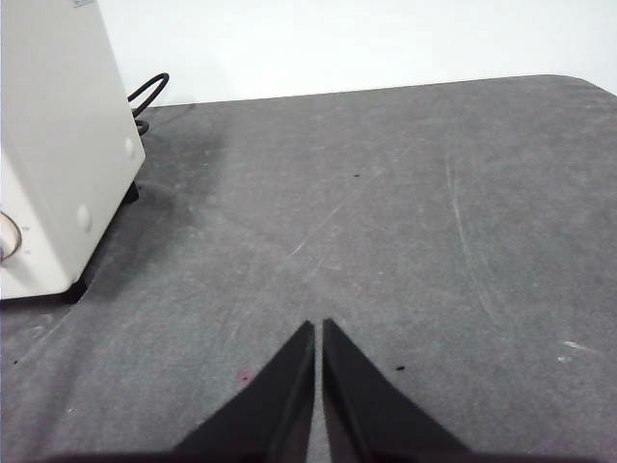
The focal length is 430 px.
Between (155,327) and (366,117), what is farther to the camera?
(366,117)

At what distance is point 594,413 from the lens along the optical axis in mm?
221

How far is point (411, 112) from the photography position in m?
0.595

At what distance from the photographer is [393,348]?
263mm

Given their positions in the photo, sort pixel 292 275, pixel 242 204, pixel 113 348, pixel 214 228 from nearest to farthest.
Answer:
pixel 113 348 < pixel 292 275 < pixel 214 228 < pixel 242 204

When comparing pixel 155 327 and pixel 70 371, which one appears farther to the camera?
pixel 155 327

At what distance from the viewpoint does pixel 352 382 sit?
8.6cm

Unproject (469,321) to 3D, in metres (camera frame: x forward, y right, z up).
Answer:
(0.276, 0.097, -0.058)

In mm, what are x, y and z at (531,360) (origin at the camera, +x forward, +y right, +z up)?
(250, 123, -74)

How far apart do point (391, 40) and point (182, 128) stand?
0.333m

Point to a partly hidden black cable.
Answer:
(153, 93)

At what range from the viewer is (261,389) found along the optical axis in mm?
84

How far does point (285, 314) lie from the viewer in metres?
0.292

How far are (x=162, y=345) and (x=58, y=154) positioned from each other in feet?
0.460

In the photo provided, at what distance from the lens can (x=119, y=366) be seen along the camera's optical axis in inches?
10.40

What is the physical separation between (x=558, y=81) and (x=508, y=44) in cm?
9.6

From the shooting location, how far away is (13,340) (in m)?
0.286

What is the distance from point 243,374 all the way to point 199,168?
0.297 metres
